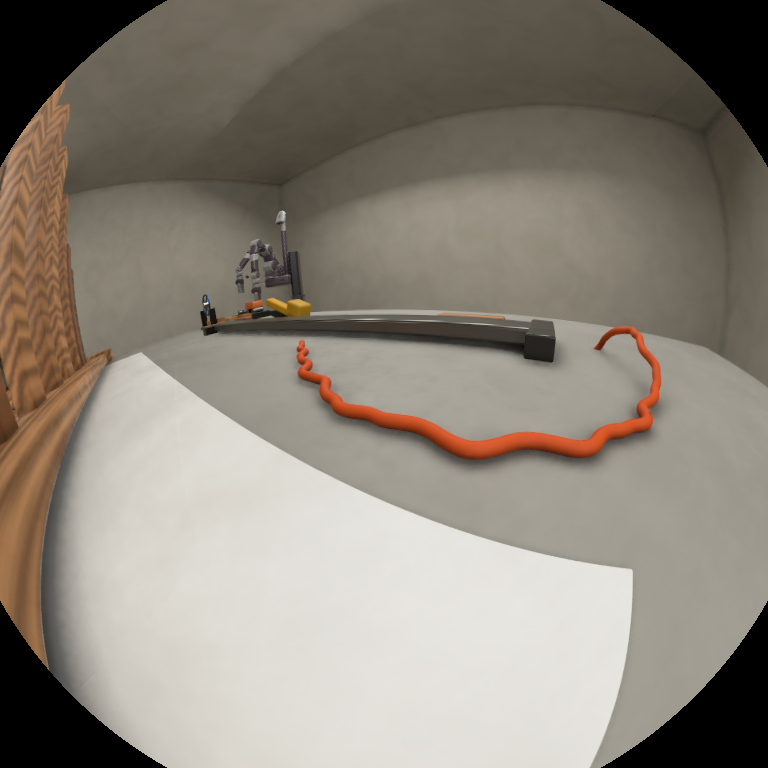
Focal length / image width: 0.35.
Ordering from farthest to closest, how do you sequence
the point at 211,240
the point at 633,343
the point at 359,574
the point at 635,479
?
1. the point at 211,240
2. the point at 633,343
3. the point at 635,479
4. the point at 359,574

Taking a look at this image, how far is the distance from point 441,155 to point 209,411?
3022 millimetres

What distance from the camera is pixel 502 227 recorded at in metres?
2.001

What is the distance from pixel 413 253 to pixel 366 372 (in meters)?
2.592

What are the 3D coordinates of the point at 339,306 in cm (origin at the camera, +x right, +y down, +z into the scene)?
(-59.9, -104.4, 344.5)

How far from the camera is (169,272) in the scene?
2323mm

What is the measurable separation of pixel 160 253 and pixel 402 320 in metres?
3.464

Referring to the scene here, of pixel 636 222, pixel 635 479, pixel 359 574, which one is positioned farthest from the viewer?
pixel 636 222

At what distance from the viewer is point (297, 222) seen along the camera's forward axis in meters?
3.341

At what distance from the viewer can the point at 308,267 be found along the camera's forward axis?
11.554 ft

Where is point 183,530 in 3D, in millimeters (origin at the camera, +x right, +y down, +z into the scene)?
(-145, 106, 133)

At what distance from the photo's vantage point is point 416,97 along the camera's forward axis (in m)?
1.413

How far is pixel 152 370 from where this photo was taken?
63.5cm

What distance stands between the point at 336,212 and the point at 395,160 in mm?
1048

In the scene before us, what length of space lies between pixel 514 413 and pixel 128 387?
2.859 feet

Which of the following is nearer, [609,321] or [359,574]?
[359,574]

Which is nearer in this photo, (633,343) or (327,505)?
(327,505)

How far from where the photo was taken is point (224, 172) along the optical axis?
227.7cm

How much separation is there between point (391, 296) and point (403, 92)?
2.281 meters

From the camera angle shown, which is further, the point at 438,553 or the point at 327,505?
the point at 327,505

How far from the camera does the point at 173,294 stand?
244.5 centimetres

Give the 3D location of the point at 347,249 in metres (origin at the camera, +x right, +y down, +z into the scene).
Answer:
(-0.461, -1.700, 3.047)

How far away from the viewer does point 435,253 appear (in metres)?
2.474
